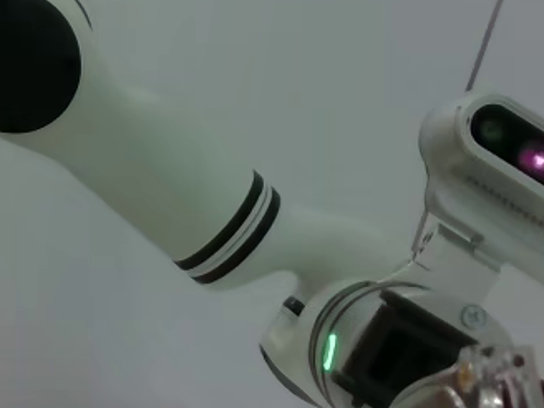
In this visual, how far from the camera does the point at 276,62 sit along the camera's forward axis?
0.692 meters

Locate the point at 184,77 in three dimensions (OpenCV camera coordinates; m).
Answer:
(-0.060, -0.088, 0.694)

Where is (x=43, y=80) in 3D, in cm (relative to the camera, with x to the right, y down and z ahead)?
(-8.2, -4.4, 35.5)

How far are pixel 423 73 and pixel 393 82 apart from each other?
2.1 centimetres

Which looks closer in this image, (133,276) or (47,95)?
(47,95)

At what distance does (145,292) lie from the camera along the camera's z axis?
0.730 metres

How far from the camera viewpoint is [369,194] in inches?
28.06

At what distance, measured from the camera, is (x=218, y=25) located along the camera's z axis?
686 millimetres

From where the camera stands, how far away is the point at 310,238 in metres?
0.446

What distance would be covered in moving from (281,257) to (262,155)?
27.1 centimetres

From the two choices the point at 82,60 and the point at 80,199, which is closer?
the point at 82,60

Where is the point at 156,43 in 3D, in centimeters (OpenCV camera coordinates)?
(-8.0, -11.1, 68.9)

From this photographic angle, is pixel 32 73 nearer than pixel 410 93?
Yes

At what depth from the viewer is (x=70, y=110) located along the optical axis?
1.195ft

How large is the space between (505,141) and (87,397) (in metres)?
0.468

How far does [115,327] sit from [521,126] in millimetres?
434

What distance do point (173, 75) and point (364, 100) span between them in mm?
133

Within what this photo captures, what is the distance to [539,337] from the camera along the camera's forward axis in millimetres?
741

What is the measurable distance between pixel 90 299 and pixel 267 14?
244mm

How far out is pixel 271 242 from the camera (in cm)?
43.5

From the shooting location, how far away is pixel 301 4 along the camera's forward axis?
683 mm
